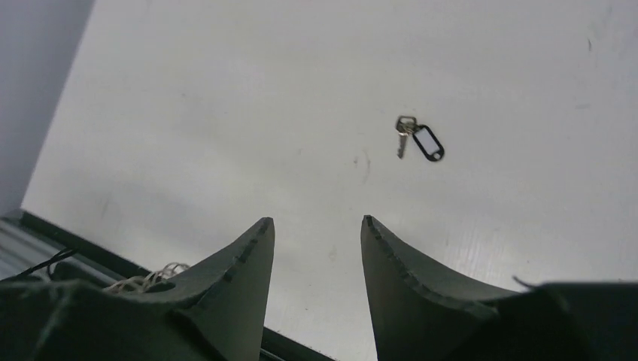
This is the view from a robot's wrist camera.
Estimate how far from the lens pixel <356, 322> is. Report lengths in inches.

14.8 in

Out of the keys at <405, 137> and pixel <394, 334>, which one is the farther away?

the keys at <405, 137>

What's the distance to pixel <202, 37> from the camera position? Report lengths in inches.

20.5 in

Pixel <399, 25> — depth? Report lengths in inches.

16.4 in

